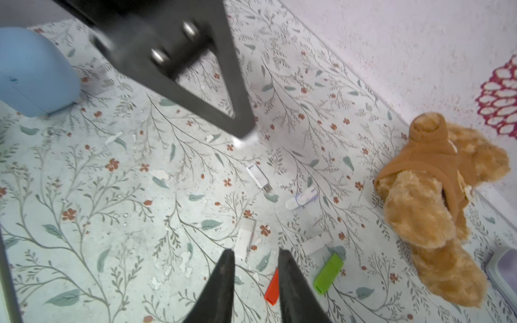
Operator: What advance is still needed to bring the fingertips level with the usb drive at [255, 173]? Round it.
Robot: About 8 inches.
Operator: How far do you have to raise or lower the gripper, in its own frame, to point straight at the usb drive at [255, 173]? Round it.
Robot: Down 3 inches.
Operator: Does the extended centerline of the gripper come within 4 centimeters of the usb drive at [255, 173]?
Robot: No.
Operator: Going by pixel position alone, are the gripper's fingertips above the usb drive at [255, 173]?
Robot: No.
